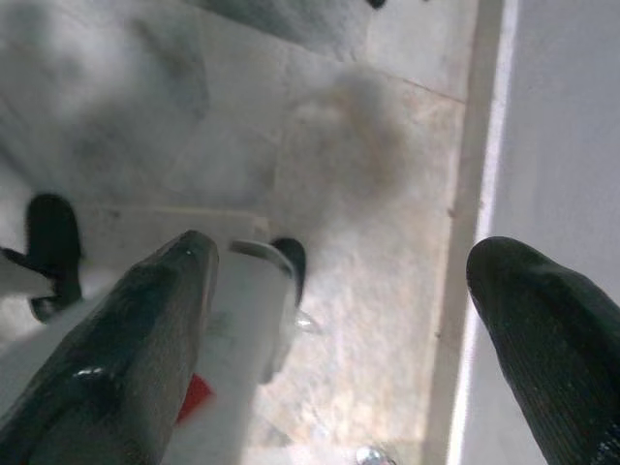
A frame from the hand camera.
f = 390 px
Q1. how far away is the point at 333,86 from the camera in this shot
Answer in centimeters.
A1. 61.4 centimeters.

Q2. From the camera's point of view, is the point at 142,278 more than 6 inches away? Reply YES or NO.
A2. NO.

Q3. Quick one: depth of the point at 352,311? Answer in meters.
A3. 0.635 meters.

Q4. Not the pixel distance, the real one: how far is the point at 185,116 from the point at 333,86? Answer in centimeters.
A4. 23.2 centimeters.

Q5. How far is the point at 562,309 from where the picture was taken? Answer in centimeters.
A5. 6.8 centimeters.

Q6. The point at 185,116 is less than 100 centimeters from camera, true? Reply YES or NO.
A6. YES.

